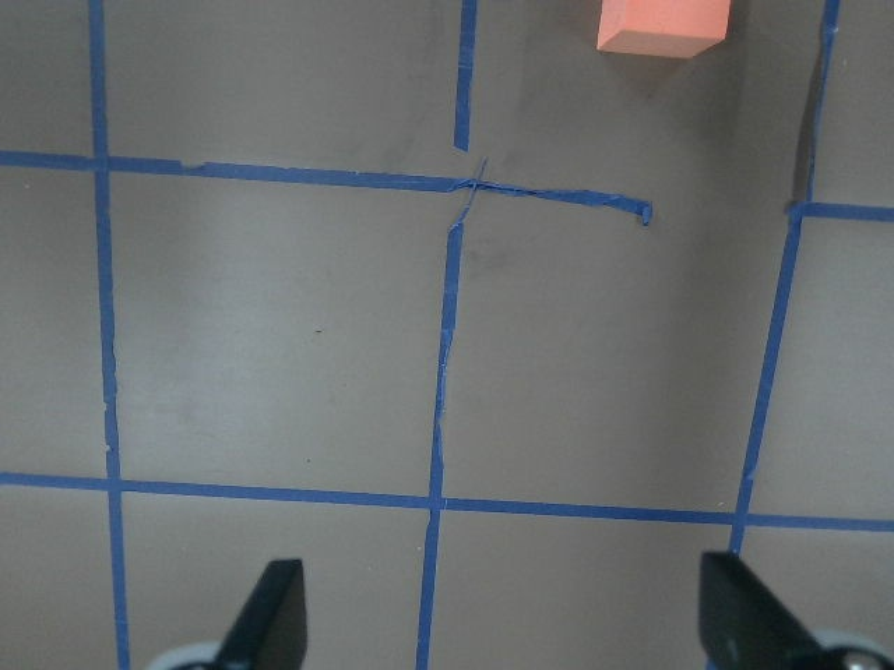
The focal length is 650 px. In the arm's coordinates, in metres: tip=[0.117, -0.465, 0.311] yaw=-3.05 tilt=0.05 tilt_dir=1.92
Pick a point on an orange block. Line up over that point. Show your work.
Orange block: at (675, 28)
Going straight down, the gripper lands at: (463, 347)
Offset right in the image ≈ 0.124 m
Offset up in the image ≈ 0.196 m
Image right, in the arm's axes = (cos(yaw), sin(yaw)) = (cos(-3.05), sin(-3.05)) = (-0.996, -0.091)
Image up, in the arm's axes = (-sin(yaw), cos(yaw)) = (0.091, -0.996)
Move = offset right * image right + offset up * image up = 0.124 * (-0.996, -0.091) + 0.196 * (0.091, -0.996) = (-0.106, -0.206) m
Goal = tip + move = (0.117, -0.465) + (-0.106, -0.206) = (0.011, -0.671) m
Length of the move = sqrt((-0.106)^2 + (-0.206)^2) = 0.232 m
Lined up already (within 0.02 m)? 0.232 >= 0.02, so no
